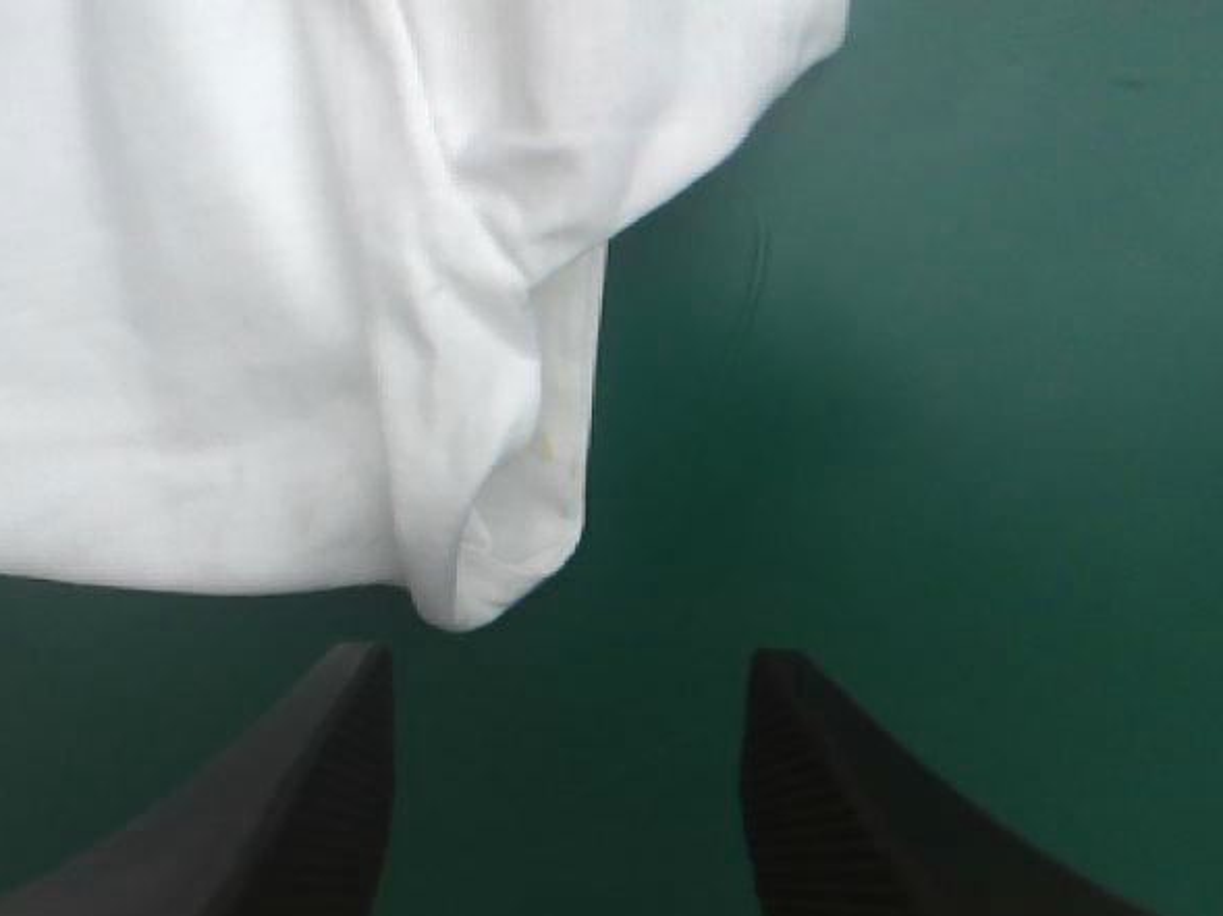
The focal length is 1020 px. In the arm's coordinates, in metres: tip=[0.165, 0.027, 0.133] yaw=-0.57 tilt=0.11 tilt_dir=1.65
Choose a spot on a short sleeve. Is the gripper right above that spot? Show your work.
Short sleeve: at (580, 113)
Where the gripper would land: (584, 553)
Offset right in the picture ≈ -0.002 m
Offset up in the picture ≈ 0.070 m
Picture right, in the arm's axes = (cos(yaw), sin(yaw)) = (cos(-0.57), sin(-0.57)) = (0.842, -0.540)
Picture up, in the arm's axes = (-sin(yaw), cos(yaw)) = (0.540, 0.842)
Move = offset right × picture right + offset up × picture up = -0.002 × (0.842, -0.540) + 0.070 × (0.540, 0.842) = (0.036, 0.060) m
New position = tip + move = (0.165, 0.027) + (0.036, 0.060) = (0.201, 0.087) m
Distance to move = √(0.036² + 0.060²) = 0.070 m
Lined up (within 0.02 m)? 0.070 ≥ 0.02, so no
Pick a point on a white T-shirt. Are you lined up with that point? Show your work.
White T-shirt: at (252, 264)
Where the gripper would land: (584, 553)
Offset right in the picture ≈ -0.053 m
Offset up in the picture ≈ 0.047 m
Picture right, in the arm's axes = (cos(yaw), sin(yaw)) = (cos(-0.57), sin(-0.57)) = (0.842, -0.540)
Picture up, in the arm's axes = (-sin(yaw), cos(yaw)) = (0.540, 0.842)
Move = offset right × picture right + offset up × picture up = -0.053 × (0.842, -0.540) + 0.047 × (0.540, 0.842) = (-0.019, 0.068) m
New position = tip + move = (0.165, 0.027) + (-0.019, 0.068) = (0.146, 0.095) m
Distance to move = √((-0.019)² + 0.068²) = 0.071 m
Lined up (within 0.02 m)? 0.071 ≥ 0.02, so no
